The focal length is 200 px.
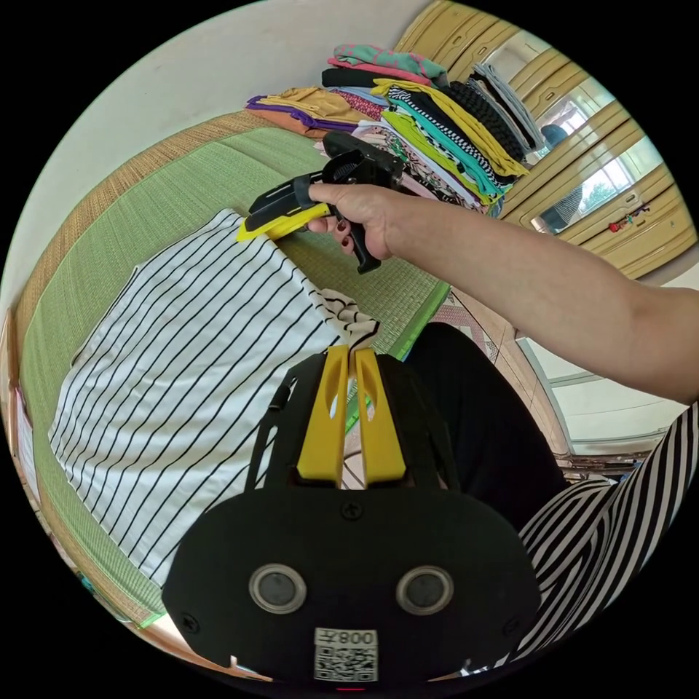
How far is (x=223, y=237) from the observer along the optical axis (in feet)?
1.182

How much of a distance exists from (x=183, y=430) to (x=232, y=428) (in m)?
0.101

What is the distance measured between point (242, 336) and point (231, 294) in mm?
92

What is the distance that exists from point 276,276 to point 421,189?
1.889 feet

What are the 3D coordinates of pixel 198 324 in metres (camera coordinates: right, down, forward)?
(-0.292, -0.059, 0.325)

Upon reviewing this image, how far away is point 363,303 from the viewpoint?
0.427 m

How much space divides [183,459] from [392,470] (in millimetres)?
394

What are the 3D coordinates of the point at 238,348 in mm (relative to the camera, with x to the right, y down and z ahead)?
(-204, -13, 339)

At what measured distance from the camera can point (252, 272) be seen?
37.0 cm

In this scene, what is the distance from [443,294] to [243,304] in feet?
1.554

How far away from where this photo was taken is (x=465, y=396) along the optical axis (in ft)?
1.196

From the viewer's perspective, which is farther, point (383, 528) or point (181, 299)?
point (181, 299)

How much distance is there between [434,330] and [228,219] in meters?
0.550

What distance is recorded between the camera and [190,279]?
1.080 feet

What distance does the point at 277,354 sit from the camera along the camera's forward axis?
35.6cm

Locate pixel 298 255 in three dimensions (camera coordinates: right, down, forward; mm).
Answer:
(-117, -221, 413)

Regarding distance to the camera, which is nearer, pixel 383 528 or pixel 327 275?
pixel 383 528

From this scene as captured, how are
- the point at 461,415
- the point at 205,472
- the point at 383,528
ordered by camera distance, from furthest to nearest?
the point at 461,415
the point at 205,472
the point at 383,528

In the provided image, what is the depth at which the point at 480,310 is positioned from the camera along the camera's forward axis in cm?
175.2

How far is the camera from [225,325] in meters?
0.339

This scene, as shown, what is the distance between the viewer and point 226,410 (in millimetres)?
309

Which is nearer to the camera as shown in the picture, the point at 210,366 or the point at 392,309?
the point at 210,366

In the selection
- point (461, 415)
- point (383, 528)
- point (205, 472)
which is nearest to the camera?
point (383, 528)
